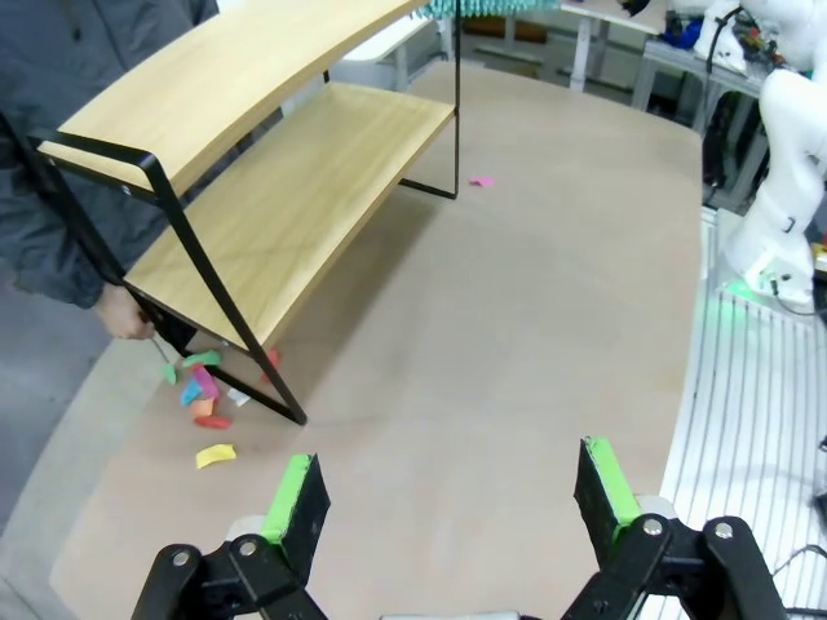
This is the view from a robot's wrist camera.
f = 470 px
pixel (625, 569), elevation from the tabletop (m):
0.387
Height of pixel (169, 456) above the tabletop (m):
0.000
